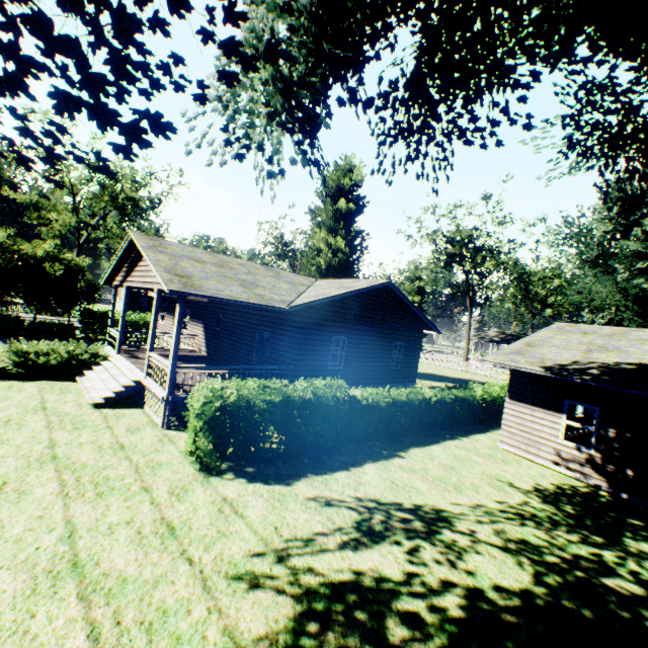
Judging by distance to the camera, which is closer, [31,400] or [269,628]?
[269,628]

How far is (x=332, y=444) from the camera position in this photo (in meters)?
10.5

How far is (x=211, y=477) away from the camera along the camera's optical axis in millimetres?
8047

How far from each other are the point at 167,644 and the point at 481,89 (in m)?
10.8

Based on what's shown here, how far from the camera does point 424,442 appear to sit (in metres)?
12.9

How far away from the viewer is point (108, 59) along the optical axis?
2.82 metres

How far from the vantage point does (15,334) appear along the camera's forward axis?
2312cm

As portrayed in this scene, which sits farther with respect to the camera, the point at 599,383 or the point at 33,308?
the point at 33,308

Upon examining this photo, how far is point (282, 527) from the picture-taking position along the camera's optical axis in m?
6.58

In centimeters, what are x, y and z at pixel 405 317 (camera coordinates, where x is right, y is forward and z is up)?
(483, 1922, 39)

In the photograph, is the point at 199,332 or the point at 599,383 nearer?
the point at 599,383

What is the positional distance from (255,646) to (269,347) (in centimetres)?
1159

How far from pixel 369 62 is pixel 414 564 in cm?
1123

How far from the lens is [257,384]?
32.8 ft

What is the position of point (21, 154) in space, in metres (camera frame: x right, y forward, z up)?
(-2.44, 2.61, 1.37)

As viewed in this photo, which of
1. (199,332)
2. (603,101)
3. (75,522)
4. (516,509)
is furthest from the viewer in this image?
(199,332)

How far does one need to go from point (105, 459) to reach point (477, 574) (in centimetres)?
872

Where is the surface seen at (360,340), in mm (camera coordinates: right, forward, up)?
(1902, 16672, -860)

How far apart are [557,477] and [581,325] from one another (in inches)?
324

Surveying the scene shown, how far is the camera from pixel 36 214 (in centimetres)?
3216

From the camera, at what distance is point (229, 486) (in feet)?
25.5

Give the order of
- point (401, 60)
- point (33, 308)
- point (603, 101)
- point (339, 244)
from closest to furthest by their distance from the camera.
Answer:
point (401, 60)
point (603, 101)
point (339, 244)
point (33, 308)

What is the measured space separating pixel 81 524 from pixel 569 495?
503 inches
